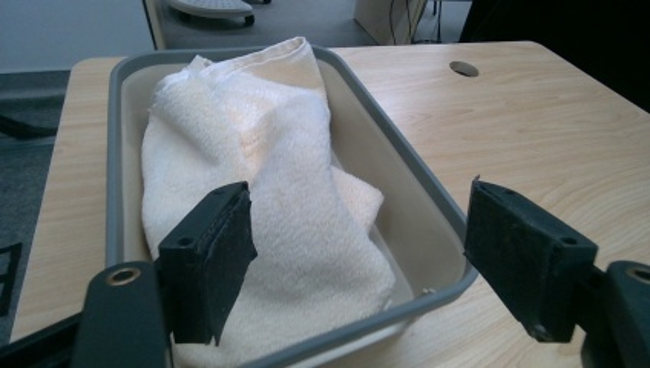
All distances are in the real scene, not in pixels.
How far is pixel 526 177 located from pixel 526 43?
1.373 feet

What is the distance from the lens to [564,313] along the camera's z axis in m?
0.070

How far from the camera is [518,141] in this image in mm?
422

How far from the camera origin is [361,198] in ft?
0.809

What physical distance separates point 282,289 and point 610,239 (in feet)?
1.136

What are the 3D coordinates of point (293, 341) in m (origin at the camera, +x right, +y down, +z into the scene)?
(-0.016, 0.080, 0.170)

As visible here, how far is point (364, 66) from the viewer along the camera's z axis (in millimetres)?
495

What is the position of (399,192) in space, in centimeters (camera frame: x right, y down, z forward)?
(5.6, 0.6, 25.3)

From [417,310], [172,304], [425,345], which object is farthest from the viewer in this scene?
[425,345]

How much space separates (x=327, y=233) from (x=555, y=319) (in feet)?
0.382

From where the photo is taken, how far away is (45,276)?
0.232m

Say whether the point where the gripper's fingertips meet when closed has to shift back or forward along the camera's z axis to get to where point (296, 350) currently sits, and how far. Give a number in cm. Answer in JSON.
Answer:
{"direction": "forward", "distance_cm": 2.7}

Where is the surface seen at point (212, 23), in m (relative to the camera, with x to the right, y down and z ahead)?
(-0.607, -0.864, 1.780)

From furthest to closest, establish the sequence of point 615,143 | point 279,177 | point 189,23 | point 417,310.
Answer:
point 189,23
point 615,143
point 279,177
point 417,310

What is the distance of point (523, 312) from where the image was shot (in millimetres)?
77

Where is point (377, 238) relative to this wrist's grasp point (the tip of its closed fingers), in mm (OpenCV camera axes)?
(35, 39, 169)

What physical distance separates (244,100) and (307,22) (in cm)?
190.8

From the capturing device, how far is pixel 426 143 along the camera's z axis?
1.294 ft

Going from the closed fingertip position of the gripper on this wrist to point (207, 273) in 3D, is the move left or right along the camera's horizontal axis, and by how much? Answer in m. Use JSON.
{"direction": "left", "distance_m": 0.034}

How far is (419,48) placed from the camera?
1.858 feet

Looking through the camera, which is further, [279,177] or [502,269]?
[279,177]

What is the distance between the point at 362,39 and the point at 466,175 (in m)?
1.742

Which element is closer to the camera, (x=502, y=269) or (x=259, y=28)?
(x=502, y=269)

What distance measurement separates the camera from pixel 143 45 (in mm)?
1278

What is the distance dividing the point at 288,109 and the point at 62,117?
267 millimetres

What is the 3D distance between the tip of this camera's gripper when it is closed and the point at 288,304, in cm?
9.0

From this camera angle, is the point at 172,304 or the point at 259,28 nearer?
the point at 172,304
